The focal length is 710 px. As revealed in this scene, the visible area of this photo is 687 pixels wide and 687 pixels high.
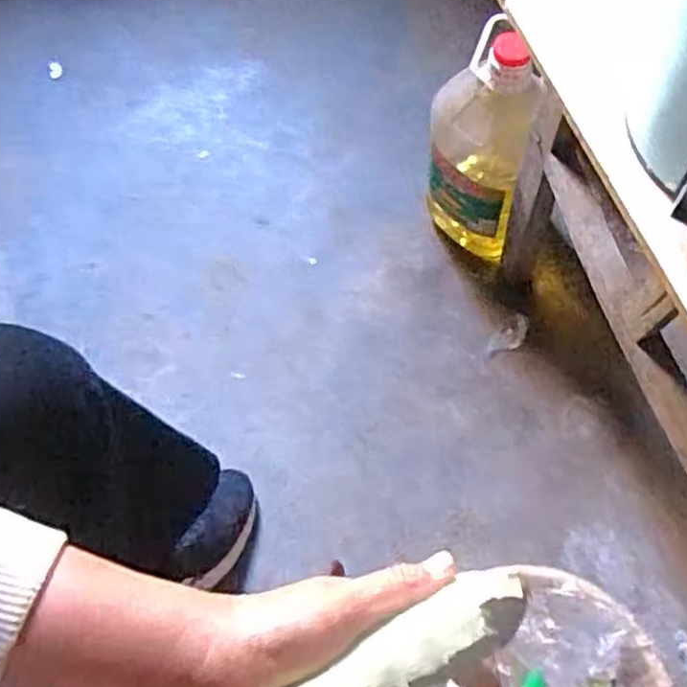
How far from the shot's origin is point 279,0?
47.73 inches

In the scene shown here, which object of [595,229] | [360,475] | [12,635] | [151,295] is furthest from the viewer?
[151,295]

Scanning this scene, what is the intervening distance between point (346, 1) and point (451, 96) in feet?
1.737

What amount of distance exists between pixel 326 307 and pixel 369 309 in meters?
0.059

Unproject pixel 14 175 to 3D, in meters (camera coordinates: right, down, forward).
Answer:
(-0.481, -0.262, 1.140)

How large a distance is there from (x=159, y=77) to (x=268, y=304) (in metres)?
0.480

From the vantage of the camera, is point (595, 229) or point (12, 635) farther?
point (595, 229)

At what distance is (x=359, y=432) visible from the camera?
3.099 feet

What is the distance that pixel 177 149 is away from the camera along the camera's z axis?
3.702ft

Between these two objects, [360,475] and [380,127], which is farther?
[380,127]

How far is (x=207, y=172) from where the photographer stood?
111.0 cm

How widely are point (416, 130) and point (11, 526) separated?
0.848 meters

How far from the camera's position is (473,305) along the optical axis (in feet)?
3.185

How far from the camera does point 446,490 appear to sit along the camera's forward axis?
917 mm

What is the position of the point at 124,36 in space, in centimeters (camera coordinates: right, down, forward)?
(-38.7, -55.0, 127.1)

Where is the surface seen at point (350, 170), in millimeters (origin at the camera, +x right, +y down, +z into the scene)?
(11, -269, 1076)

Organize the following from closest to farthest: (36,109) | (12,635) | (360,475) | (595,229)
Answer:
(12,635)
(595,229)
(360,475)
(36,109)

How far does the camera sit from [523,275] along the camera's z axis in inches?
37.65

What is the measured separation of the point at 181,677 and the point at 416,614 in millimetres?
107

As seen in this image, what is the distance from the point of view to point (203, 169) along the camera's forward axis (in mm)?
1112

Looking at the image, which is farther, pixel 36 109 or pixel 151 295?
pixel 36 109

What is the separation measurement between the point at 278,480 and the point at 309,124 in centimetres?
53.3

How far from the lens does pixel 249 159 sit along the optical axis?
111.0 cm
